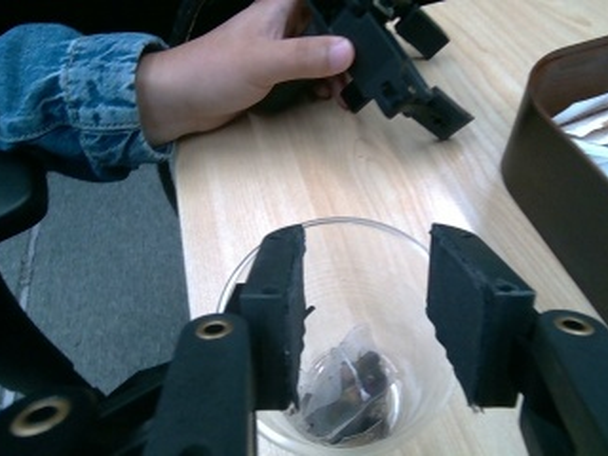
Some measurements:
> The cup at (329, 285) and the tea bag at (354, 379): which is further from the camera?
The cup
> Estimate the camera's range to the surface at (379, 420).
178 mm
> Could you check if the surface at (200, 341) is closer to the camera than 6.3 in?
Yes
